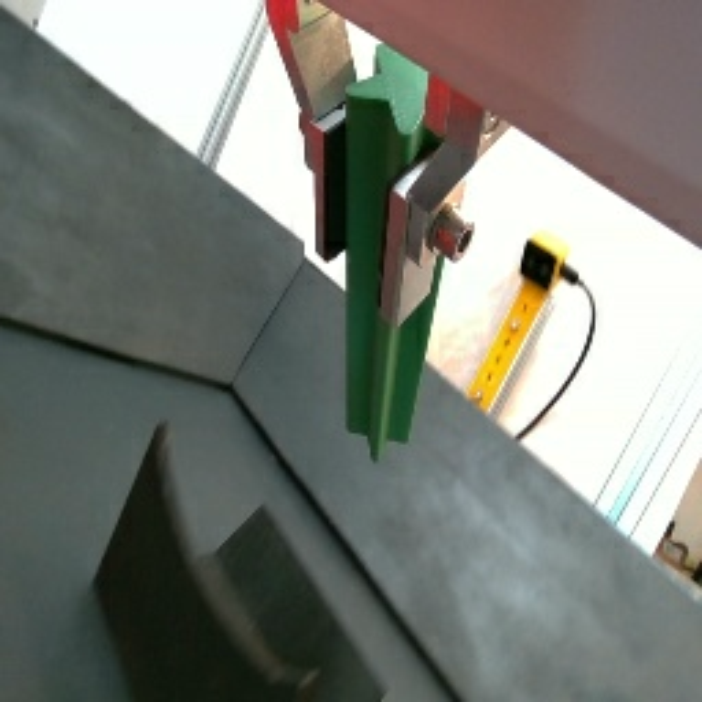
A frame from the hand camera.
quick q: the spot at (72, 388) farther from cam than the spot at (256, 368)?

No.

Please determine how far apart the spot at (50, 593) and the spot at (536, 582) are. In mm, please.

That's roughly 357 mm.

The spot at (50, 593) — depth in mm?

Approximately 202 mm.

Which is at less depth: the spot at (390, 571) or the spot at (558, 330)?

The spot at (390, 571) is closer.

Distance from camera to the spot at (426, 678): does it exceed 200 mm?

Yes.

